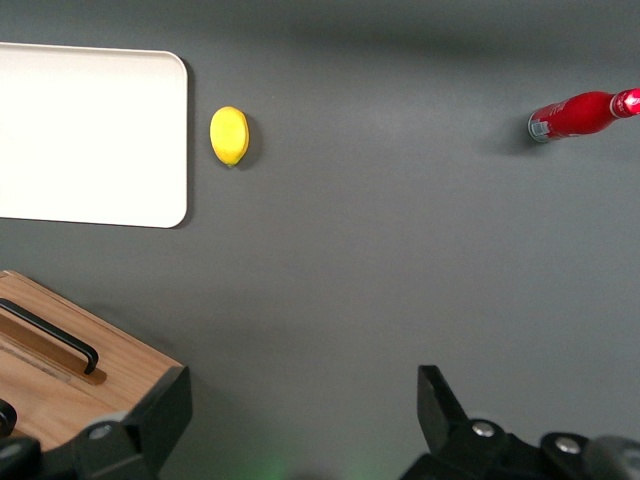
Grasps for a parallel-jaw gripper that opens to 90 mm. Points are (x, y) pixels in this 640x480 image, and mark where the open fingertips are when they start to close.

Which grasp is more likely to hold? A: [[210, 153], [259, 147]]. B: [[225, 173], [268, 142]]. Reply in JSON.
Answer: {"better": "A", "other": "slips"}

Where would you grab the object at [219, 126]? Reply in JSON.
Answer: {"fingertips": [[206, 126], [259, 146]]}

